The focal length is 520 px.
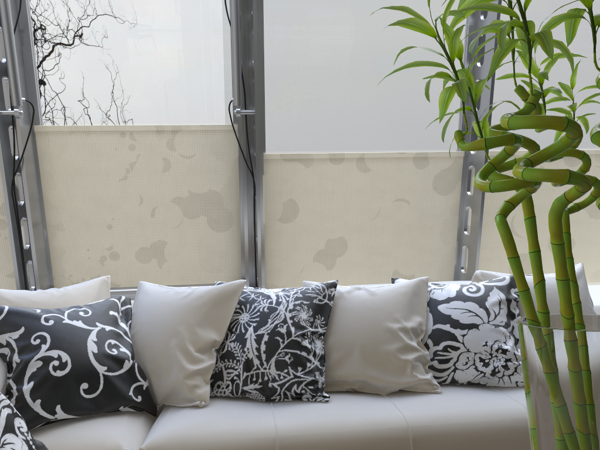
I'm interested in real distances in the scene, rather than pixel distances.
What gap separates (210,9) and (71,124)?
3.88 feet

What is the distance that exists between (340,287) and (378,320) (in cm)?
29

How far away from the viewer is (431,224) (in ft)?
12.5

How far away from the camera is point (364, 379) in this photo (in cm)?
209

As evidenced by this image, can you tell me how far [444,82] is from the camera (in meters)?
1.04

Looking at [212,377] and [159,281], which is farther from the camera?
[159,281]

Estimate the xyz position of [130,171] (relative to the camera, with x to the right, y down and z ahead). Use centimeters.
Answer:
(-113, -35, 347)

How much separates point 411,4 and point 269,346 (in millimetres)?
2580

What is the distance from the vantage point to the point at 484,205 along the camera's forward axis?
3832 millimetres

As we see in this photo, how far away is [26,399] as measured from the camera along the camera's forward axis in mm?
1749

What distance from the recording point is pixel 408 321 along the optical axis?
2218 mm

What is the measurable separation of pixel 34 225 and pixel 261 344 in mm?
2075

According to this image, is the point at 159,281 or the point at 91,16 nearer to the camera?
the point at 91,16

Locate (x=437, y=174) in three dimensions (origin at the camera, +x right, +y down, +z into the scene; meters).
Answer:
(0.99, -0.36, 3.73)

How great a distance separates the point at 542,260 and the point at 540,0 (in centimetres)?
188

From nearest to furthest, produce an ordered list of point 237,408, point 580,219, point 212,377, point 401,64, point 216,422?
1. point 216,422
2. point 237,408
3. point 212,377
4. point 401,64
5. point 580,219

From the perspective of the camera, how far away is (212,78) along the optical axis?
3.46m

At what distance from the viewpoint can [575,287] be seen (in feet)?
3.20

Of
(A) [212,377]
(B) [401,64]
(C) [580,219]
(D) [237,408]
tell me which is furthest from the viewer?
(C) [580,219]

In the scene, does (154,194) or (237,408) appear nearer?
(237,408)

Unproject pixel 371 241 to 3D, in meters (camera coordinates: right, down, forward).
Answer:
(0.52, 0.12, 3.80)

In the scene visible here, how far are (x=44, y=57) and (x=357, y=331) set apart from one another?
8.72 feet

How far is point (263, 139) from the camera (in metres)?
3.56
